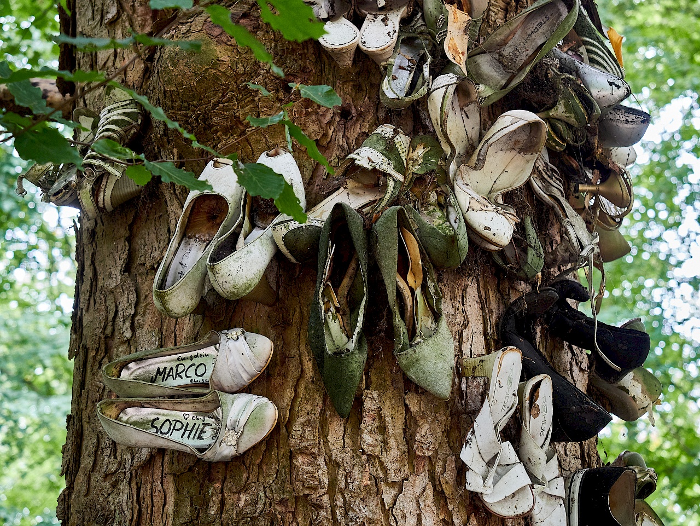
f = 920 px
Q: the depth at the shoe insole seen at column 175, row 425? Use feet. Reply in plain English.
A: Seen from the camera, the shoe insole seen at column 175, row 425 lies at a depth of 3.7 feet.
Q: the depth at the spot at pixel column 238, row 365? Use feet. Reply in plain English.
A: Seen from the camera, the spot at pixel column 238, row 365 lies at a depth of 3.7 feet.
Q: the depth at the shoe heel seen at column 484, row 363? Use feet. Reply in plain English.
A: Seen from the camera, the shoe heel seen at column 484, row 363 lies at a depth of 3.8 feet.
